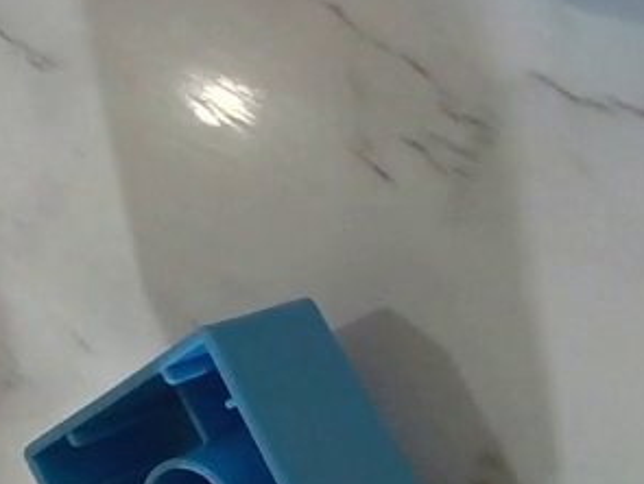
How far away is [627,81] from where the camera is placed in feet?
0.317

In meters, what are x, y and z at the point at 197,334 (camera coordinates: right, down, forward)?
(-0.012, 0.009, 0.085)

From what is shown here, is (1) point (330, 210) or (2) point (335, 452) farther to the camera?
(1) point (330, 210)

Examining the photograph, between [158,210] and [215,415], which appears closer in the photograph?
[215,415]

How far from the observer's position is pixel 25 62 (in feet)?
0.418

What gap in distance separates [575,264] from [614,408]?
0.018 meters

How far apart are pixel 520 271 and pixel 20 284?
0.071m

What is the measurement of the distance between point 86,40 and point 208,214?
0.030 metres

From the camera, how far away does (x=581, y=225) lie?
0.323 feet

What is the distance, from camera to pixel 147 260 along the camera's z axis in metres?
0.120

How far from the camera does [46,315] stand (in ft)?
0.415

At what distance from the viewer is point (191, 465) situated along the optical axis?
0.290 feet

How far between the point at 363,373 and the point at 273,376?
24mm

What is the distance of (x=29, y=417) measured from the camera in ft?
0.419

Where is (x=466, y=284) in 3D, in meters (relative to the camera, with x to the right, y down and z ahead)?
(0.018, 0.005, 0.104)

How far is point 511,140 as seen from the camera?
0.102 meters

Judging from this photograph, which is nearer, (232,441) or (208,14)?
(232,441)

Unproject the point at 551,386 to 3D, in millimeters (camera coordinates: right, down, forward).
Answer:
(27, 17, 100)

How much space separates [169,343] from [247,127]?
0.031 meters

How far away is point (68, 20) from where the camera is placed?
0.125m
